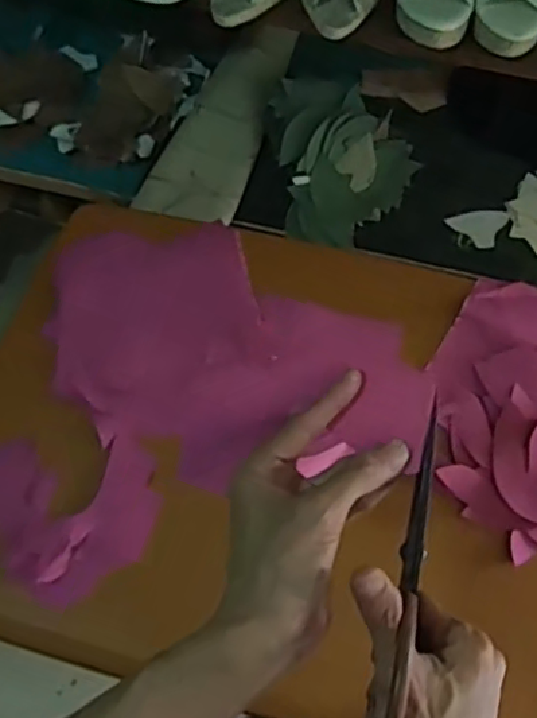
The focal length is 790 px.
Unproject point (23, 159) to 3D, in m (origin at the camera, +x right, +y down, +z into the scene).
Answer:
(-0.321, -0.266, 1.060)

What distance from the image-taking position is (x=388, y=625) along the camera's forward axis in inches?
15.81

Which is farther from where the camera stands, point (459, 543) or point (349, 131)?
point (349, 131)

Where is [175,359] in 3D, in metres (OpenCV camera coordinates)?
(-0.095, -0.002, 0.838)

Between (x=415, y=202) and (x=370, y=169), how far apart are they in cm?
7.4

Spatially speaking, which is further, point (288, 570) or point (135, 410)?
point (135, 410)

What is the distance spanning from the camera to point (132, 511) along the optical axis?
774 mm

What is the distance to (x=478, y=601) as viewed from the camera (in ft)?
2.45

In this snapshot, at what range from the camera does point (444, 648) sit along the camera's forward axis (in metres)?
0.43

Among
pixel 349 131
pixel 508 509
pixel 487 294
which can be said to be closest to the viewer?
pixel 508 509

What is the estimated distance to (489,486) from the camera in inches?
30.50

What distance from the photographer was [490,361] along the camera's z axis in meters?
0.82

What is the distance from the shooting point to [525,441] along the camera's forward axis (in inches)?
30.90

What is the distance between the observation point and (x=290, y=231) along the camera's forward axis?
0.99 metres

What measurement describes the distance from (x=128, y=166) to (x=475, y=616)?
70.7 centimetres

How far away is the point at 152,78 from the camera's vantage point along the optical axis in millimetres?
1062

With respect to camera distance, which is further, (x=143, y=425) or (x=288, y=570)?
(x=143, y=425)

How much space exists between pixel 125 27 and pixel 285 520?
959mm

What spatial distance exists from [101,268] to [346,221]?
1.050ft

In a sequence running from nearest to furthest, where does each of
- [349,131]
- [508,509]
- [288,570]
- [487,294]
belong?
[288,570] → [508,509] → [487,294] → [349,131]

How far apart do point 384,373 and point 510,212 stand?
0.35 metres

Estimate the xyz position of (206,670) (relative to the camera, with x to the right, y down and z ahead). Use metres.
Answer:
(-0.029, 0.150, 0.397)

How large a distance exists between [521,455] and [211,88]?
0.60 metres
